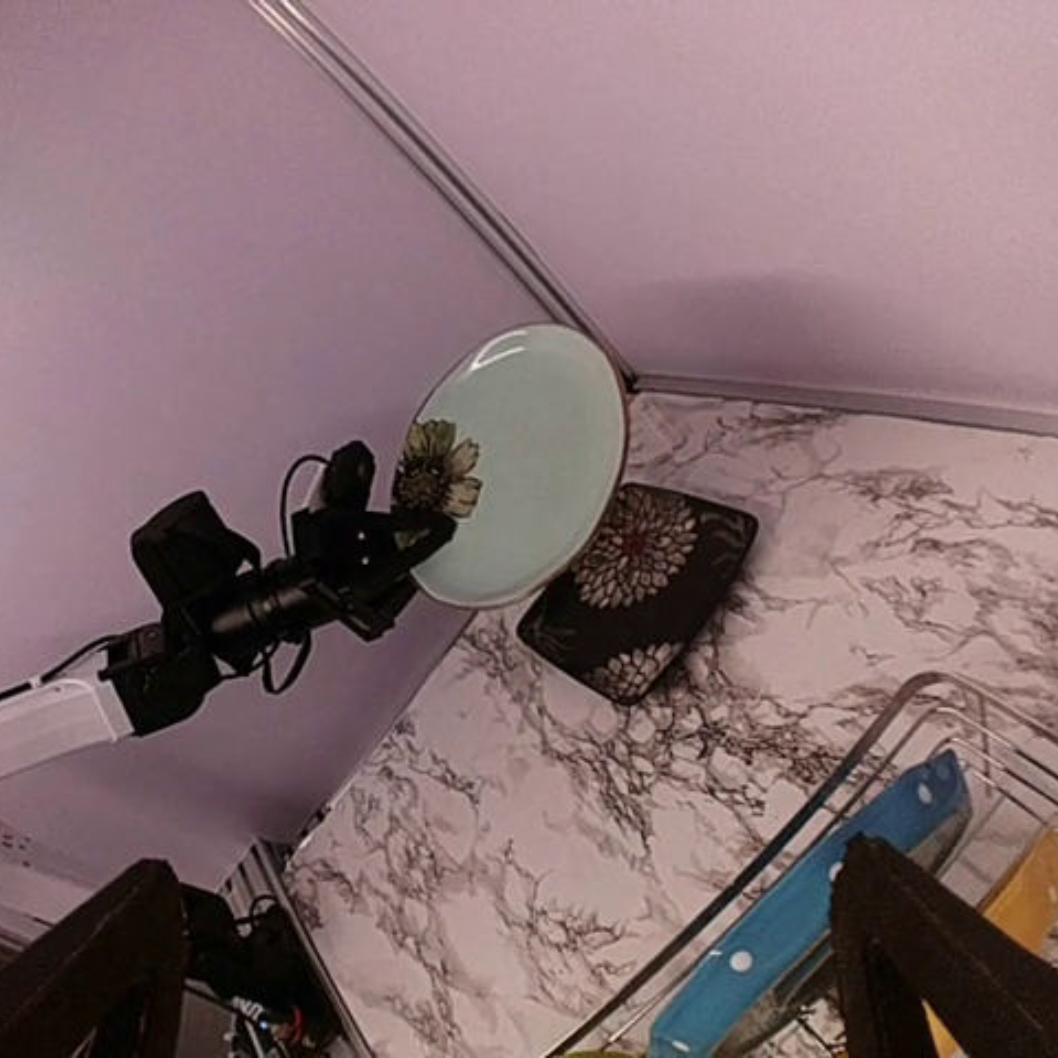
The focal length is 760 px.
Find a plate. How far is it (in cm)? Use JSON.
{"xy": [516, 446], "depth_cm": 53.2}
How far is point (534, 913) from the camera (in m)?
0.532
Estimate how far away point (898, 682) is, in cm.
45.4
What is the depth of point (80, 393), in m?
0.664
